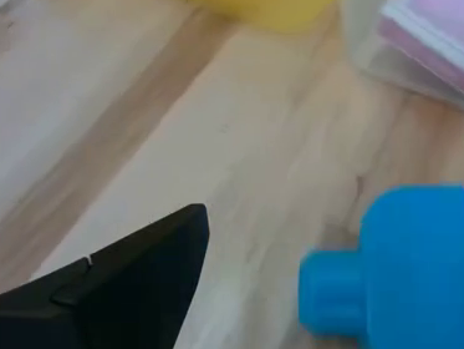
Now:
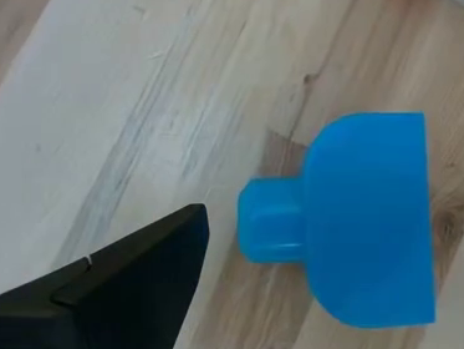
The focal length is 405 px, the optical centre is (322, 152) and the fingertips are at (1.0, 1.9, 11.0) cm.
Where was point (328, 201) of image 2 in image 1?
[384, 256]
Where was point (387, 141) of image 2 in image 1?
[433, 205]
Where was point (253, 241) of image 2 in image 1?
[313, 307]
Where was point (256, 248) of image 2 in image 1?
[317, 315]
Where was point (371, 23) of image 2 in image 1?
[411, 136]
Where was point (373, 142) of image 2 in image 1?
[420, 206]
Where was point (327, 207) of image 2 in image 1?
[383, 262]
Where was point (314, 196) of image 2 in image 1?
[370, 256]
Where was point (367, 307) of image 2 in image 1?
out of view
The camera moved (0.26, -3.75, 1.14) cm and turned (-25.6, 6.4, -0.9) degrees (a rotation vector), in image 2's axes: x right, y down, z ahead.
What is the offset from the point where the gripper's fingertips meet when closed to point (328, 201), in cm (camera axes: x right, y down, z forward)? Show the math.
In image 1: (384, 256)
Lens distortion: small
With the camera's turn undone = (384, 256) rotated by (25.6, -6.4, 0.9) degrees = (337, 72)
Shift in y = 72 - 201 = -129 px
Pixels from centre = 72 - 152 = -80 px
Depth = (focal length × move down - pixels from centre × move ahead) / shift = (405 × (-3.75) - (-80) × 1.14) / (-129) = (-1518.75 - (-91.2)) / (-129) = -1427.55 / (-129) = 11.1 cm
Right of the camera = (x - centre x) × depth / focal length = (328 - 322) × 11.1 / 405 = 0.2 cm
Down from the camera = (y - centre y) × depth / focal length = (201 - 152) × 11.1 / 405 = 1.3 cm
From the fingertips = (right, down, depth) - fingertips = (0.2, 1.3, 11.1) - (1.0, 1.9, 11.0) = (-0.8, -0.6, 0.1) cm
Between the fingers? yes
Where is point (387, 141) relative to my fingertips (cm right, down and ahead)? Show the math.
In image 1: (433, 205)
Lens distortion: small
With the camera's turn undone = (433, 205) rotated by (25.6, -6.4, 0.9) degrees = (389, 22)
Shift in y = 22 - 141 = -119 px
Pixels from centre = 22 - 152 = -130 px
Depth = (focal length × move down - pixels from centre × move ahead) / shift = (405 × (-3.75) - (-130) × 1.14) / (-119) = (-1518.75 - (-148.2)) / (-119) = -1370.55 / (-119) = 11.5 cm
Right of the camera = (x - centre x) × depth / focal length = (387 - 322) × 11.5 / 405 = 1.8 cm
Down from the camera = (y - centre y) × depth / focal length = (141 - 152) × 11.5 / 405 = -0.3 cm
From the fingertips = (right, down, depth) - fingertips = (1.8, -0.3, 11.5) - (1.0, 1.9, 11.0) = (0.8, -2.2, 0.5) cm
Between the fingers? no
